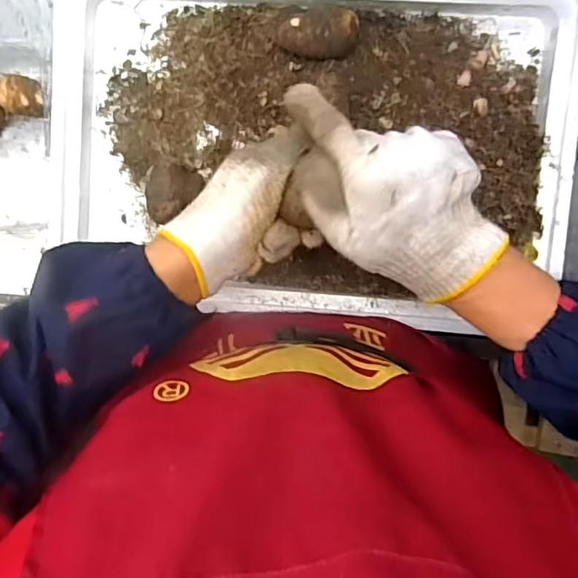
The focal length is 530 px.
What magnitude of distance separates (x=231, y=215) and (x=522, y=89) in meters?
0.30

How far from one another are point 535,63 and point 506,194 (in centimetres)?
11.6

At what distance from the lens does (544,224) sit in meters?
0.46

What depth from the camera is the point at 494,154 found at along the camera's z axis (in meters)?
0.46

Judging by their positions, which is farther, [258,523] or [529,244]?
[529,244]

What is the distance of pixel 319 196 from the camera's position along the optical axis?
1.018 ft

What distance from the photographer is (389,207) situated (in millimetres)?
304

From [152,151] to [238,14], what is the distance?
141 millimetres

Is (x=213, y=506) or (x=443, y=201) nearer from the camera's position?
(x=213, y=506)

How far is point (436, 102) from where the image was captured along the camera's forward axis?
45.9 cm

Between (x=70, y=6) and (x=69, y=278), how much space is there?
26.7 centimetres

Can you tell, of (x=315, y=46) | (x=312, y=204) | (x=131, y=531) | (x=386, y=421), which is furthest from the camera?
(x=315, y=46)

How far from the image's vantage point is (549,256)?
1.507 feet

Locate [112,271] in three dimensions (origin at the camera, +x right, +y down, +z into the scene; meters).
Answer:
(-0.107, -0.011, 0.315)

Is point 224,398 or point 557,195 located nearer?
point 224,398

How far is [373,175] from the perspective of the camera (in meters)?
0.30

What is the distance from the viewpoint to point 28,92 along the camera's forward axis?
1.473 feet

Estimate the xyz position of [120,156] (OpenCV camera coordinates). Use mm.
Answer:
(-155, -122, 473)

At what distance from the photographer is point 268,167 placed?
33.0cm

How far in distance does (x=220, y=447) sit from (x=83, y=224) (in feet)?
0.98

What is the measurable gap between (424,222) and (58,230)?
311mm

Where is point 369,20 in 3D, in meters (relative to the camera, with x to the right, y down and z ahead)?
(0.069, -0.232, 0.449)

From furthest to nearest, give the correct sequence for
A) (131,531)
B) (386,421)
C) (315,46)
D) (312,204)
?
(315,46), (312,204), (386,421), (131,531)
